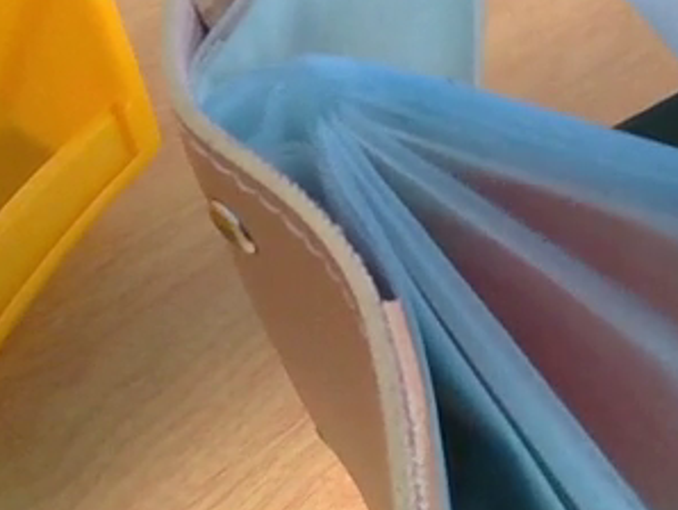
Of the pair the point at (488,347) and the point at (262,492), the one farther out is the point at (262,492).
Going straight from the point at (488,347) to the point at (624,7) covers 25.0 inches.
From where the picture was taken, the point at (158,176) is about 14.4 inches away.
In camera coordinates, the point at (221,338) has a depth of 13.4 inches.
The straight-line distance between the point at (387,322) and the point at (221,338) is 10.5 inches.
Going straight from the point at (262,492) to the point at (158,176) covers 5.3 inches.
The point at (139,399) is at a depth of 12.3 inches.
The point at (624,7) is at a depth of 25.8 inches.
